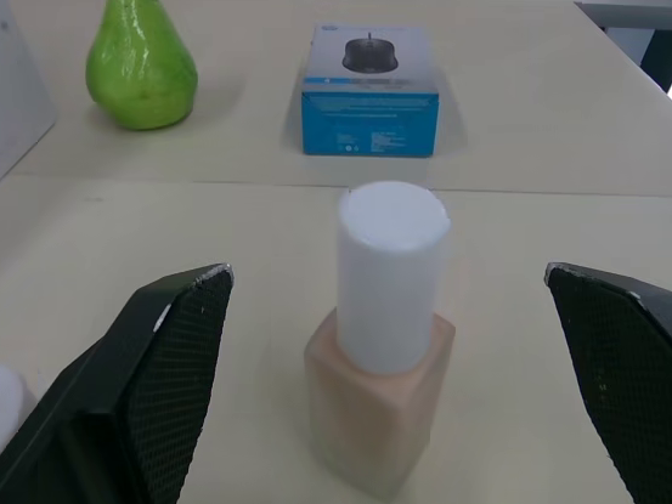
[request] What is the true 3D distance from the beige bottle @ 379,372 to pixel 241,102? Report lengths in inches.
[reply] Roughly 11.3 in
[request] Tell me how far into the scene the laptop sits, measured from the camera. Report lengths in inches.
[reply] Can't see any laptop
